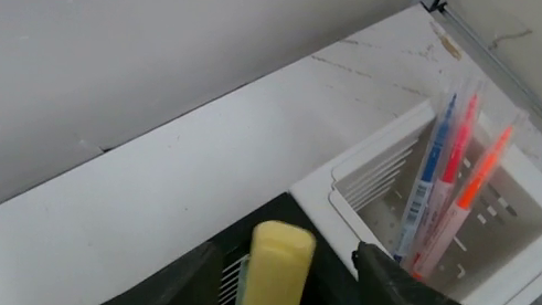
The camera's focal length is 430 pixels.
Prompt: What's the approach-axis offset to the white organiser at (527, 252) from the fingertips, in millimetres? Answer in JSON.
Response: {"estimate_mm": 22}

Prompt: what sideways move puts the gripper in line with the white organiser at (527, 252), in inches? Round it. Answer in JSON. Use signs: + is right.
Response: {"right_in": 4}

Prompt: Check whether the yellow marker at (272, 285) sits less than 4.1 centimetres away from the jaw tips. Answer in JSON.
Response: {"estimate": true}

